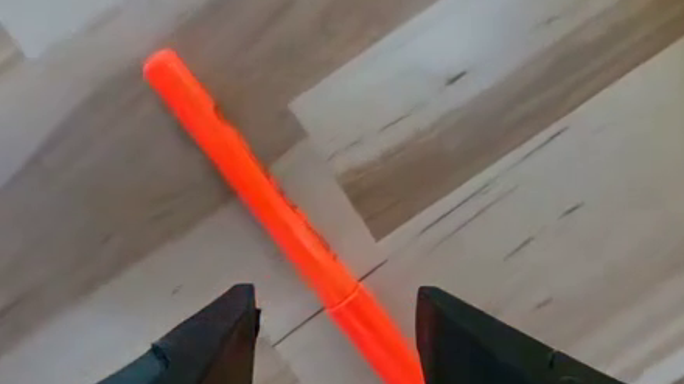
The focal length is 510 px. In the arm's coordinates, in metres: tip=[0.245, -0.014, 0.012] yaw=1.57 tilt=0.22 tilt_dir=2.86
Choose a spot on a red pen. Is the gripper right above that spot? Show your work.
Red pen: at (266, 204)
Going straight down, the gripper lands at: (336, 292)
Error right in the image ≈ -0.017 m
Error up in the image ≈ 0.022 m
Image right, in the arm's axes = (cos(yaw), sin(yaw)) = (cos(1.57), sin(1.57)) = (0.001, 1.000)
Image up, in the arm's axes = (-sin(yaw), cos(yaw)) = (-1.000, 0.001)
Move = error right × image right + error up × image up = -0.017 × (0.001, 1.000) + 0.022 × (-1.000, 0.001) = (-0.022, -0.017) m
Goal = tip + move = (0.245, -0.014) + (-0.022, -0.017) = (0.223, -0.031) m
Distance to move = √((-0.022)² + (-0.017)²) = 0.028 m
Lined up (within 0.02 m)? 0.028 ≥ 0.02, so no
